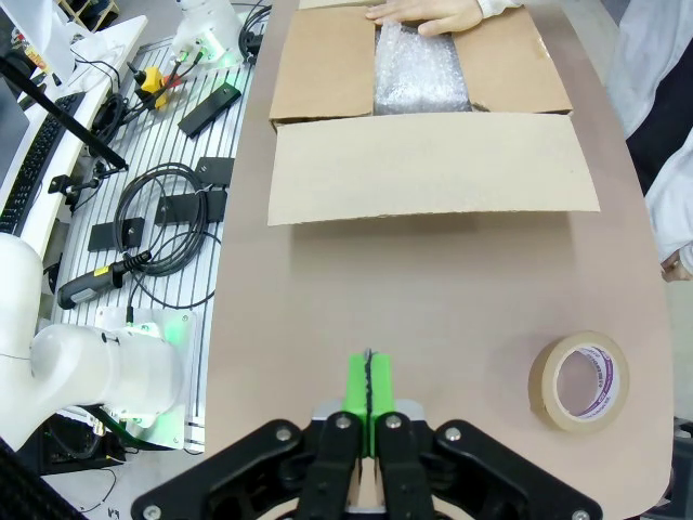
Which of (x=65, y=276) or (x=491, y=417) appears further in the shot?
(x=65, y=276)

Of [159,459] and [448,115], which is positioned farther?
[159,459]

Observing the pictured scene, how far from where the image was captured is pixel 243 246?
495 mm

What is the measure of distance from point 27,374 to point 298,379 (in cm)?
32.1

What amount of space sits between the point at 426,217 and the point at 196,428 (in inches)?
19.42

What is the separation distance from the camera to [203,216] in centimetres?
67.2

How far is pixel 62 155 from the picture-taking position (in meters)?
0.753

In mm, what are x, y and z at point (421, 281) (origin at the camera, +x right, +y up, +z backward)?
(88, -13, -446)

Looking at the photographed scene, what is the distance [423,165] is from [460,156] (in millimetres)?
40

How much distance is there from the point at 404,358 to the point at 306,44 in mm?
421

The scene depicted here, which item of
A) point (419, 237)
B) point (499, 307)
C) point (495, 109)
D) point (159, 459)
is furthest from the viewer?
point (159, 459)

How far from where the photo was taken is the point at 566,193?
340mm

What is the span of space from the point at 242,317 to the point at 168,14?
2878mm

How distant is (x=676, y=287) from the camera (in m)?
1.168

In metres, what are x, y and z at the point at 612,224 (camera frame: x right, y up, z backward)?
(0.352, 0.060, -0.426)

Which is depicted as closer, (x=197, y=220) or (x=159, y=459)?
(x=197, y=220)

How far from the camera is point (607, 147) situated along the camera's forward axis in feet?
1.502

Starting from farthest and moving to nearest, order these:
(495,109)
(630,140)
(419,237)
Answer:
(630,140) > (419,237) > (495,109)

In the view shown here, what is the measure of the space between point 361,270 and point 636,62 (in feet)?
1.884

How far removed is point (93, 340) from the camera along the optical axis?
42.7cm

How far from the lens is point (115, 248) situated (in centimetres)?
69.9

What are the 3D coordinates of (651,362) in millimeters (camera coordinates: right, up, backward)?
(380, -115, -366)

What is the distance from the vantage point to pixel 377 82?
0.444m
